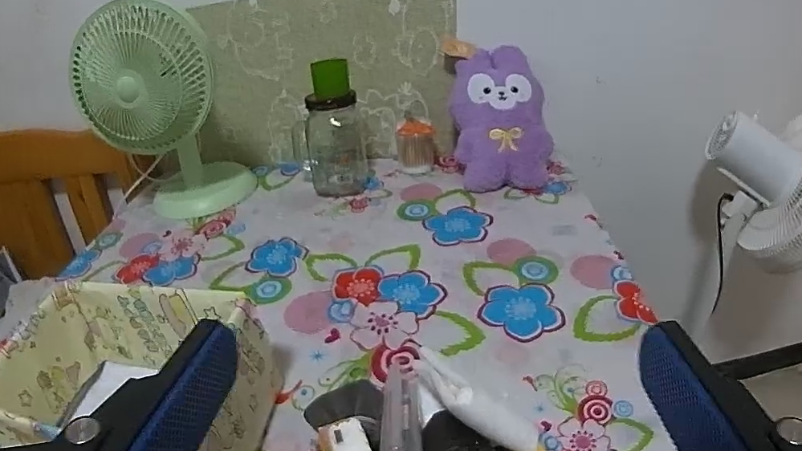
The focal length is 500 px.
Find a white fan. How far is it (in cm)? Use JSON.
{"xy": [800, 183], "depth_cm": 61.3}
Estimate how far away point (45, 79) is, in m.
0.728
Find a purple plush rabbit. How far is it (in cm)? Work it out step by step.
Position in the image: (497, 100)
Endpoints: (457, 125), (542, 114)
Apparent span = sqrt((542 - 457)**2 + (125 - 114)**2) = 86 px
Real span ~ 12.2 cm
Depth = focal length * real span / apparent span = 500 * 12.2 / 86 = 70.9 cm
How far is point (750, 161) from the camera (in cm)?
64.6
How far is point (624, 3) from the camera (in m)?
0.721
